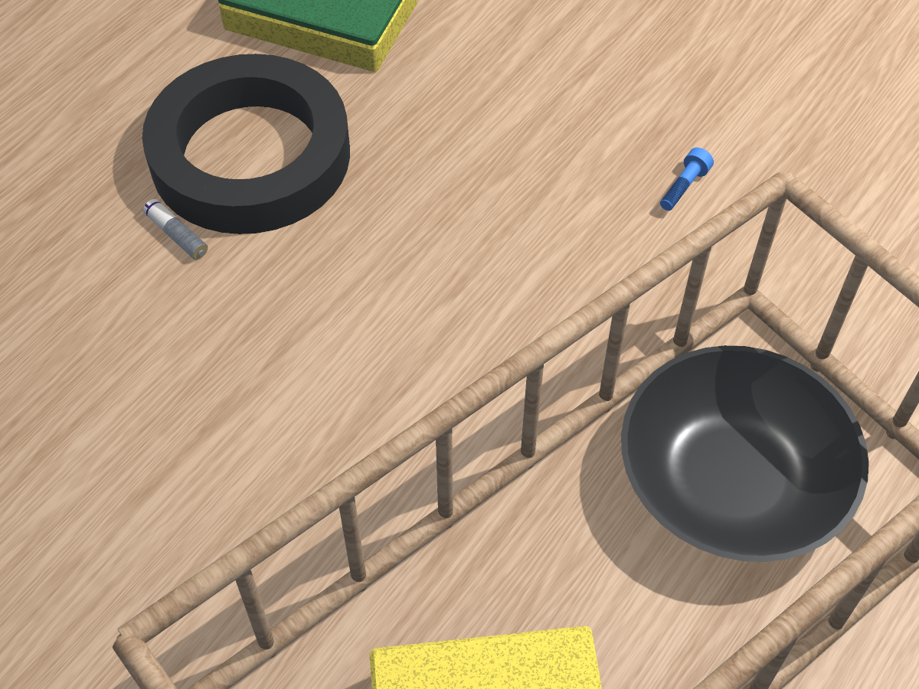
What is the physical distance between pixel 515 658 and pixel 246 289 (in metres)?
0.256

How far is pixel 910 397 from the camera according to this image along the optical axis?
2.032ft

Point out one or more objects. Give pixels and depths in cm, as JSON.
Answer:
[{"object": "bowl", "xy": [744, 453], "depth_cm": 64.1}, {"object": "bolt", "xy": [693, 168], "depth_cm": 73.1}]

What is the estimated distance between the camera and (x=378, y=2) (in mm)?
781

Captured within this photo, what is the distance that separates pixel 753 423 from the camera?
2.134 feet

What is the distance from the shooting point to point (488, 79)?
0.785 metres

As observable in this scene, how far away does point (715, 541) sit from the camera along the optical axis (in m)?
0.607

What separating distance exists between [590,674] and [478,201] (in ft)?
0.939

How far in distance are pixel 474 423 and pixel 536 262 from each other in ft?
0.345

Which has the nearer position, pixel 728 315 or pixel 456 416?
pixel 456 416

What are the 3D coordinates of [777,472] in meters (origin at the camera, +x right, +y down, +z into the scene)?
(0.153, 0.062, 0.636)

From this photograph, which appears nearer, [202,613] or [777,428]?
[202,613]

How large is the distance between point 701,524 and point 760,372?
84 mm

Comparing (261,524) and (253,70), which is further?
(253,70)

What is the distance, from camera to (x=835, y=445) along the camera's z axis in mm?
630

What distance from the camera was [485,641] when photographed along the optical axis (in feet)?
1.836

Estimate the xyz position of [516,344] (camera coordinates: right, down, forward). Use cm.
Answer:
(2.9, 0.0, 68.1)

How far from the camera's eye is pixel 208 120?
0.766 meters
